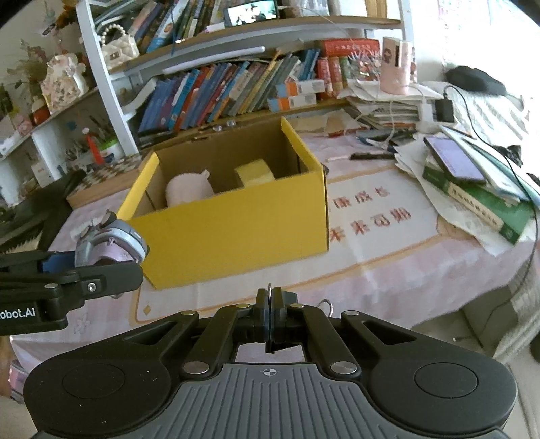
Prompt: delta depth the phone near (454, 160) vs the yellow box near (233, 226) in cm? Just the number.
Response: 7.2

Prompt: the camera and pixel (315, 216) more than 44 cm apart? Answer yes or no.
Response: No

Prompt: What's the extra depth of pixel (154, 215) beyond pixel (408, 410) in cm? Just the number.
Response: 20.1

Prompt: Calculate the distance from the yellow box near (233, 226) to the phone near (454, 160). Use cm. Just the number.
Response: 38.1

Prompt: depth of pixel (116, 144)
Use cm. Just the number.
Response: 71.8

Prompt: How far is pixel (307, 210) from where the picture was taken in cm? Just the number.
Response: 26.8

